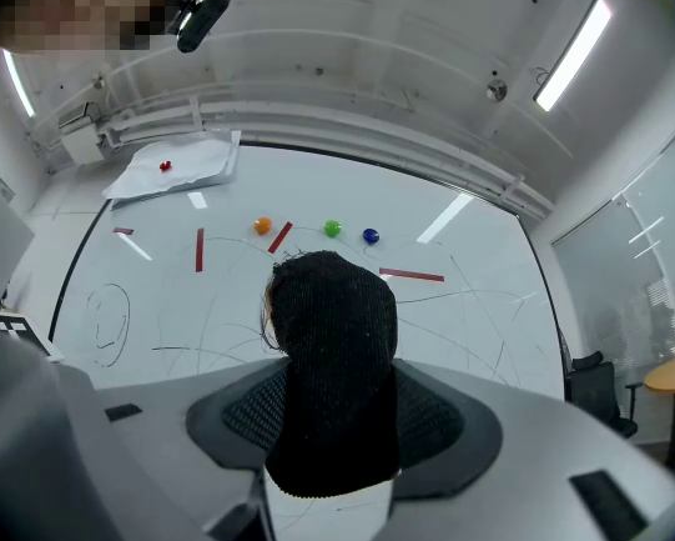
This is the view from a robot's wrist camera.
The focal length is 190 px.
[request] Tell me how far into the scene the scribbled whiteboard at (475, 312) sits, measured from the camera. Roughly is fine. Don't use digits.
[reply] Thirty centimetres
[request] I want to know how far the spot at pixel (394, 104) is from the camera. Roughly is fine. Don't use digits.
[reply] One hundred thirty-eight centimetres
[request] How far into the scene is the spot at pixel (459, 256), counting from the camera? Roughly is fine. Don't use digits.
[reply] Thirty-five centimetres
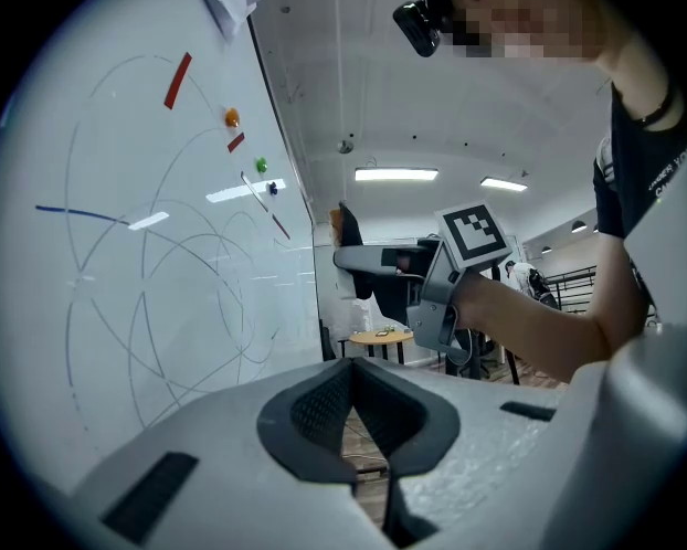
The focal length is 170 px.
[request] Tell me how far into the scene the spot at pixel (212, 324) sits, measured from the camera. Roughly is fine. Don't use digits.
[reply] Fourteen centimetres
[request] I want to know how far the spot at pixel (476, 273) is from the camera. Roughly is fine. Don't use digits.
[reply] Fifteen centimetres
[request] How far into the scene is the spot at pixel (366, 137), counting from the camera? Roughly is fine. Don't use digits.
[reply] Two hundred twenty-five centimetres
